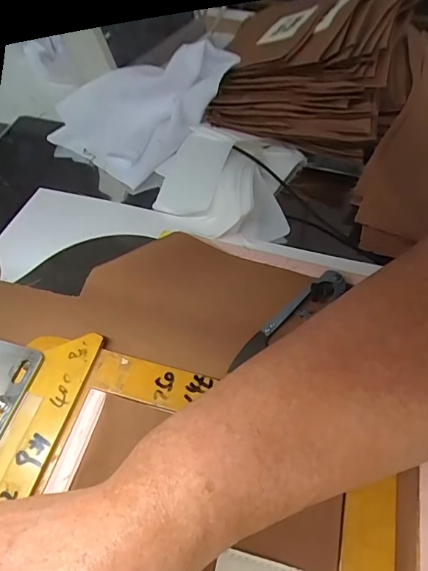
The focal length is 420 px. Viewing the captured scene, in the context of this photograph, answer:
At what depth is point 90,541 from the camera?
15.9 centimetres

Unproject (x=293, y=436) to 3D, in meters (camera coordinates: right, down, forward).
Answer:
(0.035, 0.065, 0.182)

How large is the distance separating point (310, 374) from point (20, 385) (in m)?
0.161

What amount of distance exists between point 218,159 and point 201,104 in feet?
0.200

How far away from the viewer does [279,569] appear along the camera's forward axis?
20.3 cm

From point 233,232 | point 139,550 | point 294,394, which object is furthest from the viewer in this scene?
point 233,232

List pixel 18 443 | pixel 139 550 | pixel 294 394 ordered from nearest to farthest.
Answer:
1. pixel 139 550
2. pixel 294 394
3. pixel 18 443

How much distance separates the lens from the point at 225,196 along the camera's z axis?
0.315 meters

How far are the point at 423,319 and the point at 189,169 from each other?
214 millimetres

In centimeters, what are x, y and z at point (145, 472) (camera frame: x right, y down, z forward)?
(-2.9, 8.0, 17.9)

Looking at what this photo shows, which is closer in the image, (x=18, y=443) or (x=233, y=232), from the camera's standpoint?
(x=18, y=443)

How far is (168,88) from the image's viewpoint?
365 millimetres

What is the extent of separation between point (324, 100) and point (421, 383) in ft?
0.821

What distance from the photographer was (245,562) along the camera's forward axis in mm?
205

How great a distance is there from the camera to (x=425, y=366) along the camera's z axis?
193 millimetres

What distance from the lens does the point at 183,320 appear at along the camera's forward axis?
0.282m

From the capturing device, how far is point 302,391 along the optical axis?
0.628 ft

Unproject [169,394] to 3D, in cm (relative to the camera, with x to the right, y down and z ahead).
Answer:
(-2.6, 6.4, 24.7)

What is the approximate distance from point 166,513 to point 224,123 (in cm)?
30.6

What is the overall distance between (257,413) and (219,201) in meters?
0.179

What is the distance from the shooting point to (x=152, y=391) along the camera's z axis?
0.813 feet

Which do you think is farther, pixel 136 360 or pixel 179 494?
pixel 136 360

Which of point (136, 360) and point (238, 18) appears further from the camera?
point (238, 18)
